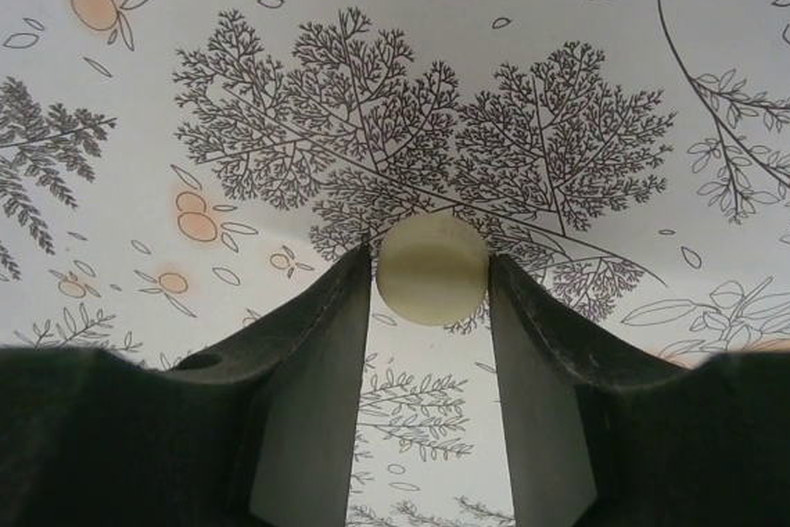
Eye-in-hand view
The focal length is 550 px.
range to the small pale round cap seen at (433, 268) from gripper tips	12 mm
